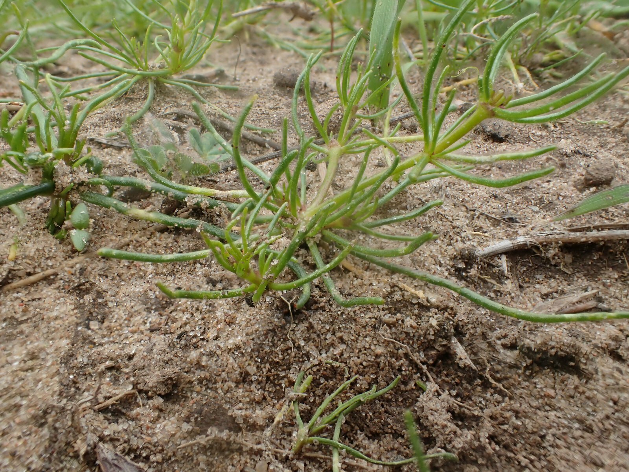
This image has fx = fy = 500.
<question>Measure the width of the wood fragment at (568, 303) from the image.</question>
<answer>Approximately 0.3 centimeters.</answer>
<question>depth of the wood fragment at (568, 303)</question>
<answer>Looks like 9.4 centimeters.</answer>
